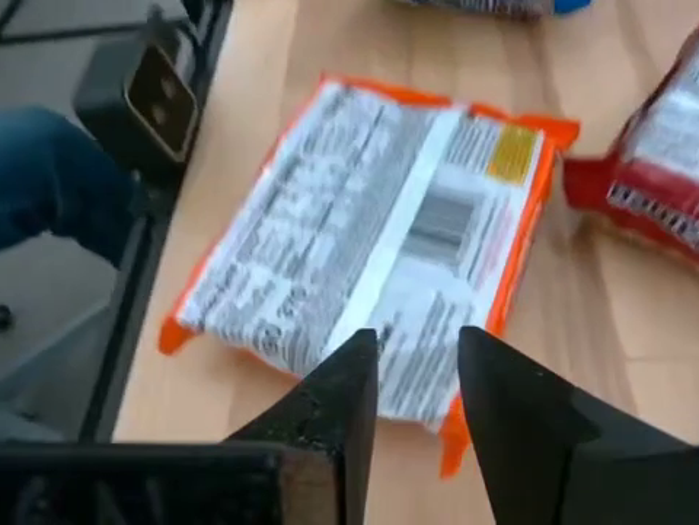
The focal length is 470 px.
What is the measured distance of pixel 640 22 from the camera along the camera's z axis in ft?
0.760

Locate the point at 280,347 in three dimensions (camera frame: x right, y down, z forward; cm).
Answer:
(-2.2, 2.7, 15.0)

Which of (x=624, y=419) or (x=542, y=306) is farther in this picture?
(x=542, y=306)

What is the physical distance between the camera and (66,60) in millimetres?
1791

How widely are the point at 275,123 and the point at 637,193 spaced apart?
0.556ft

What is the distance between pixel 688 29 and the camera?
0.223 m

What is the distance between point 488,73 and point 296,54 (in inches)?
4.29

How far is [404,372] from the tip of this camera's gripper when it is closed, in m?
0.032

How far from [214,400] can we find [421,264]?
0.303 feet

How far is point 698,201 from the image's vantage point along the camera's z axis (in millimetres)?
140

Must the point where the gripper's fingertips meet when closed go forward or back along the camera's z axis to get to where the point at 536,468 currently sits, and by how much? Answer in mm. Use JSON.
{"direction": "back", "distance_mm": 43}

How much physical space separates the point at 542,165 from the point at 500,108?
0.067m

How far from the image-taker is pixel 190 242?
0.217 m

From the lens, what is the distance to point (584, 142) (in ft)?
0.663

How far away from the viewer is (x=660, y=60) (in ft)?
0.711

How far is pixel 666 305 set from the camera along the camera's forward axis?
16.1 cm

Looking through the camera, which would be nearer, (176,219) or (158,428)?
(158,428)

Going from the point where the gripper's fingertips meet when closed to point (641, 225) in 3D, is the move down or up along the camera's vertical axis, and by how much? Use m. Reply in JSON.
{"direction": "up", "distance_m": 0.032}

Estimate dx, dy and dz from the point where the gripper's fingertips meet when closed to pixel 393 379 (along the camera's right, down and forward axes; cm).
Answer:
(-0.2, 1.5, 2.9)

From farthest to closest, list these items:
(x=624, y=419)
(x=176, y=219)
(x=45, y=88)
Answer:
(x=45, y=88)
(x=176, y=219)
(x=624, y=419)

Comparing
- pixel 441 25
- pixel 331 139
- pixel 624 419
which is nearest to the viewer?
pixel 624 419

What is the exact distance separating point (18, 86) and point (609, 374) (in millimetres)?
2174

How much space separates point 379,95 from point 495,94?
6.4cm

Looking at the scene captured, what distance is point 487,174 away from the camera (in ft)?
0.547

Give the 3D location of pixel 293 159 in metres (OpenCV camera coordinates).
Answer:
(-0.022, -0.041, 0.190)

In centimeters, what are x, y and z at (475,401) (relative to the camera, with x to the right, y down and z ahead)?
(2.4, 2.7, 9.0)

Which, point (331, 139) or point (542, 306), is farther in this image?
point (331, 139)
